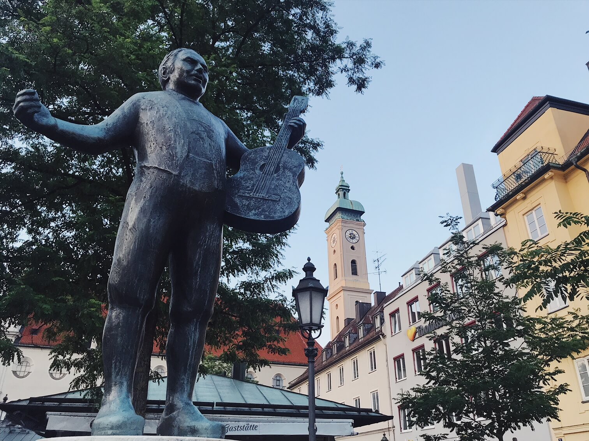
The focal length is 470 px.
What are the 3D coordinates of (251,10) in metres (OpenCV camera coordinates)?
(-0.88, -4.30, 9.67)

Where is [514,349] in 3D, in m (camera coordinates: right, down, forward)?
(5.40, 3.16, 11.64)

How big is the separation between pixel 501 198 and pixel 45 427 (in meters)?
19.2

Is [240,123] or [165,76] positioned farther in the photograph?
[240,123]

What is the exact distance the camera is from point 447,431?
74.8 feet

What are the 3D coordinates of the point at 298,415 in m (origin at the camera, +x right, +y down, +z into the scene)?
(0.10, 4.61, 11.15)

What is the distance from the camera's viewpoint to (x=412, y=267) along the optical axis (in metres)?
29.1

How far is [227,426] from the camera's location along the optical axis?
10.3 m

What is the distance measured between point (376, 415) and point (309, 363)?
6088 millimetres

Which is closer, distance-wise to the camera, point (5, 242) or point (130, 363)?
point (130, 363)

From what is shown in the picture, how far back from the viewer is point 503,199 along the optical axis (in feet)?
69.1

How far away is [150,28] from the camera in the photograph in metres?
8.80

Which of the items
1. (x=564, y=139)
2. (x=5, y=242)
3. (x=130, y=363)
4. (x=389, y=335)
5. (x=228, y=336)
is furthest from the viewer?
(x=389, y=335)

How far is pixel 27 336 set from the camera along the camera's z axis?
32750mm

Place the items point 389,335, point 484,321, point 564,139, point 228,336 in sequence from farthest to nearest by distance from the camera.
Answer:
1. point 389,335
2. point 564,139
3. point 484,321
4. point 228,336

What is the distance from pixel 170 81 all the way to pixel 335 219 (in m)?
67.7

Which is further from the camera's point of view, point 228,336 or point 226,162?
point 228,336

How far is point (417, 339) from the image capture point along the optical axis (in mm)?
26609

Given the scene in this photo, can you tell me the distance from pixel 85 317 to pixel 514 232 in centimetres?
1860

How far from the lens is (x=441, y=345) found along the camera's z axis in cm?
1878

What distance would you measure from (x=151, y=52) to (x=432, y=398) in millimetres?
9268

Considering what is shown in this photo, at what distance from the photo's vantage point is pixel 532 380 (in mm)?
10195

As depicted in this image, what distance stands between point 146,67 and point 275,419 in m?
7.94
